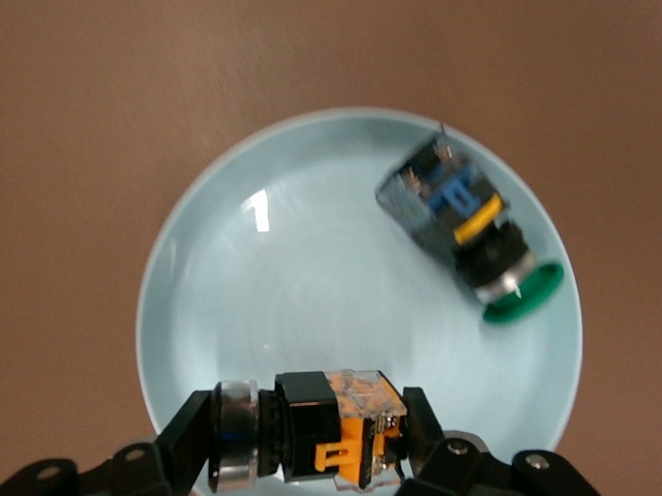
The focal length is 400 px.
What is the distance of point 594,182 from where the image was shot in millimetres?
195

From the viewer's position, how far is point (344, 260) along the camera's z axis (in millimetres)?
185

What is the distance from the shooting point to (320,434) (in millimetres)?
130

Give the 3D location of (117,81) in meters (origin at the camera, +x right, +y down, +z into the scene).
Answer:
(-0.103, -0.081, 0.188)

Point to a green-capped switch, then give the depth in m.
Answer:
[471,238], 0.153 m

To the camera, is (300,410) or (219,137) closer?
(300,410)

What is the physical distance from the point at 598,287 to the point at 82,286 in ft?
0.793

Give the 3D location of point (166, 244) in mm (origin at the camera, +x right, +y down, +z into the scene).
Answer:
(-69, -3, 163)

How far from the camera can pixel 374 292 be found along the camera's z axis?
184 millimetres

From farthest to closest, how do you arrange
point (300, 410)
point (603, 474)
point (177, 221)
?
point (603, 474), point (177, 221), point (300, 410)

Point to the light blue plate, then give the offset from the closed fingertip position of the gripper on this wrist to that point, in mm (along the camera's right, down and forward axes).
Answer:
(310,279), offset (0, -50, 19)

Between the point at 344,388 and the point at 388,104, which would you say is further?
the point at 388,104

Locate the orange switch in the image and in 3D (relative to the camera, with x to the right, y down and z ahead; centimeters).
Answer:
(331, 429), at (-0.1, 5.8, 13.1)

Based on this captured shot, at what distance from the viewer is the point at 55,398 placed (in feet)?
0.578

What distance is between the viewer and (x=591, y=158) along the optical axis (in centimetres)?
19.6

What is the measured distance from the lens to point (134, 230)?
184 millimetres

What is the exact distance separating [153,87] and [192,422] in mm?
151

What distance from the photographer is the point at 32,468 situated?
3.94 inches

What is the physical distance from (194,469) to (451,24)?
0.738ft

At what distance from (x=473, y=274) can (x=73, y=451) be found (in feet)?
0.617
